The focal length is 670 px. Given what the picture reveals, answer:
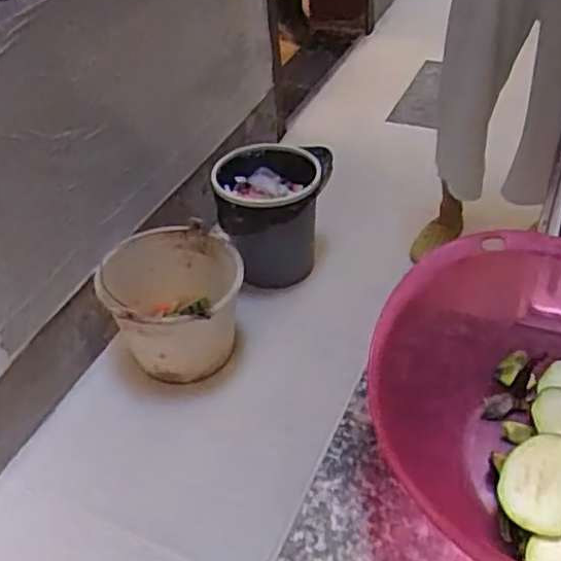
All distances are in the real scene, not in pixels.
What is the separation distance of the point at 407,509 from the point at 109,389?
1.136 meters

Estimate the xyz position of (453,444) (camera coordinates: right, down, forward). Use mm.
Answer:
(127, 120, 508)

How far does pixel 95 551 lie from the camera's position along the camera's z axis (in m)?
1.264

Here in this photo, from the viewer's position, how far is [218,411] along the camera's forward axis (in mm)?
1465

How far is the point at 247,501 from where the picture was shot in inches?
52.47

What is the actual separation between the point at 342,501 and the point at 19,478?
1.094 m

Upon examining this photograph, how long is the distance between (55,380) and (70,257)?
278mm

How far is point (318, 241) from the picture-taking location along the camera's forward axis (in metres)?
1.779

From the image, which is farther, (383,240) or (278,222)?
(383,240)

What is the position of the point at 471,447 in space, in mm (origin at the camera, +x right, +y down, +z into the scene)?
(139, 121, 504)

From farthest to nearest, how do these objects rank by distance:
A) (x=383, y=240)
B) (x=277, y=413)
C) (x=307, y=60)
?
(x=307, y=60), (x=383, y=240), (x=277, y=413)

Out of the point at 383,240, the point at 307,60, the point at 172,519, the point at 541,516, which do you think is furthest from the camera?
the point at 307,60

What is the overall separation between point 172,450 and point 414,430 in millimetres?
991

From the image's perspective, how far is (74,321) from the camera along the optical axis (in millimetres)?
1483

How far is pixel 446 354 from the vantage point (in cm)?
56.9

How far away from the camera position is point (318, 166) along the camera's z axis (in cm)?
152.9

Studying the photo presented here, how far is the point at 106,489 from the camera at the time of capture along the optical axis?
1.355 m

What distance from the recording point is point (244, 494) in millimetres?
1344

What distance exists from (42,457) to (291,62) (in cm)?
158.2

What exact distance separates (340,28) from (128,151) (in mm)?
1111

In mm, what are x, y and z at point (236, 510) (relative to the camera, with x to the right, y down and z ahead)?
(-87, 445, 1320)

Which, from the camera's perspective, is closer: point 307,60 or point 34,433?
point 34,433

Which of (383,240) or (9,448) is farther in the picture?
(383,240)
